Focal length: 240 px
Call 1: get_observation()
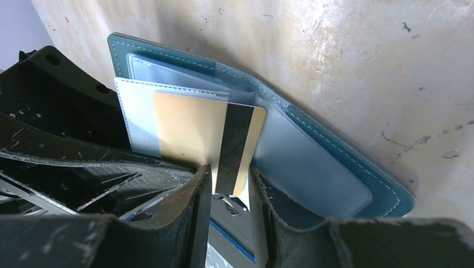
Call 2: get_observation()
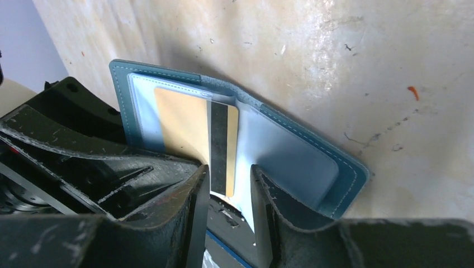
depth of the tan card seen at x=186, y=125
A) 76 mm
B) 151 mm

B

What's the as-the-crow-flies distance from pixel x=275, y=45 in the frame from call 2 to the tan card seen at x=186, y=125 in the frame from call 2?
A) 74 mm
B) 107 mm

A

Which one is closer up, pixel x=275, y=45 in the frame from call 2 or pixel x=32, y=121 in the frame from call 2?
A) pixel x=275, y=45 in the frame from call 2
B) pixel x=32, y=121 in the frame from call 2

A

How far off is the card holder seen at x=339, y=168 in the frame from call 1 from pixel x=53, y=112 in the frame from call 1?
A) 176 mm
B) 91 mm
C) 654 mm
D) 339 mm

A

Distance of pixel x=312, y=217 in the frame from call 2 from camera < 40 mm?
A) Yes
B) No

B

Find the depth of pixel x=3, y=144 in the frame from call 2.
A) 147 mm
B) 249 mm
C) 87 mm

A

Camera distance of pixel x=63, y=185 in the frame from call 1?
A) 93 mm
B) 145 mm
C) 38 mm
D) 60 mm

B

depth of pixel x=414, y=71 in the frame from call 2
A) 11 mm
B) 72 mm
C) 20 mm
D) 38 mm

B

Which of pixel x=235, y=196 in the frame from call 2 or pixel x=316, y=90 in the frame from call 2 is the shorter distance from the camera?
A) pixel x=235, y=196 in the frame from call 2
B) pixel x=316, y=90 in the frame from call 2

B

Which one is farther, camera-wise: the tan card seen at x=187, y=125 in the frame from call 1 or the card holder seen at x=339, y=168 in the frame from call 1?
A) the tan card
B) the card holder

A

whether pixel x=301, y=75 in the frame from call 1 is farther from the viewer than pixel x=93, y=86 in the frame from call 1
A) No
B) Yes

A

